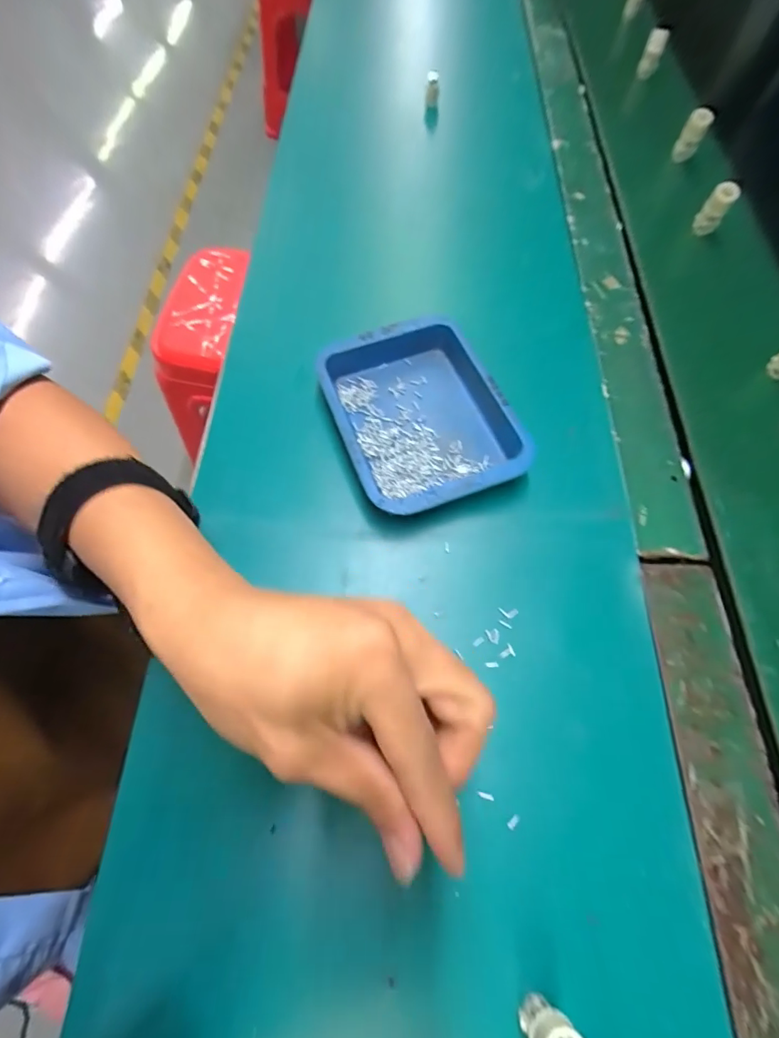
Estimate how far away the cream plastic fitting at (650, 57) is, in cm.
58.2
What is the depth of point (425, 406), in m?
0.329
